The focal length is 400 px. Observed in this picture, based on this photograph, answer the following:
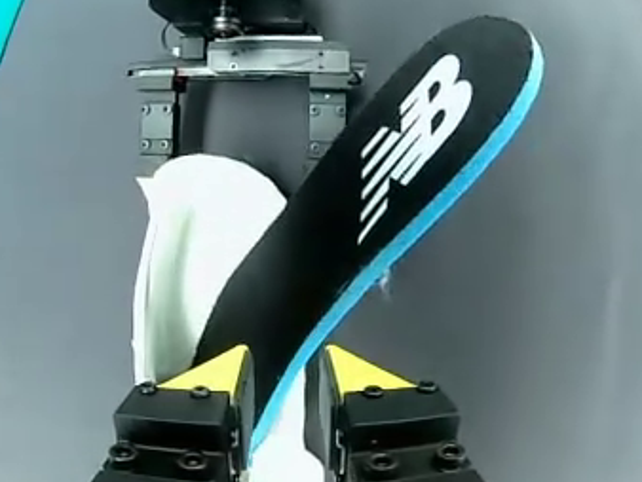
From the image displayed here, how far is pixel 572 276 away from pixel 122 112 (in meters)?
0.358

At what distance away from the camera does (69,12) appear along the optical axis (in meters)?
0.271

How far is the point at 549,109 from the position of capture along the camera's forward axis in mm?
264

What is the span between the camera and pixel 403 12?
10.61 inches

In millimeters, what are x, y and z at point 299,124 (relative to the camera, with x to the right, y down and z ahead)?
(-14, -79, 263)

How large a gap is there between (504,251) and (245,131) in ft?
0.642

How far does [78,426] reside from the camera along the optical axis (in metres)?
0.246

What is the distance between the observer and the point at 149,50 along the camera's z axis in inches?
10.51

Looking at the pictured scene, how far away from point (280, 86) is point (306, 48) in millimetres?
81

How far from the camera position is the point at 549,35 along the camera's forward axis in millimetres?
269

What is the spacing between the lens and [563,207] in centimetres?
25.9

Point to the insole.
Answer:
(390, 188)

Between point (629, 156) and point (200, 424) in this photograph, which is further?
point (629, 156)

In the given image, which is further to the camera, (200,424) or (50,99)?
(50,99)

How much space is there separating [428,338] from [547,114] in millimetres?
190

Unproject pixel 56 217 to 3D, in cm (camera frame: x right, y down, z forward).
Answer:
(-20.1, -1.3, 25.7)

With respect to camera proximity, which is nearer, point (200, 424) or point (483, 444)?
point (200, 424)

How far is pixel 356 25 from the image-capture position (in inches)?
10.58
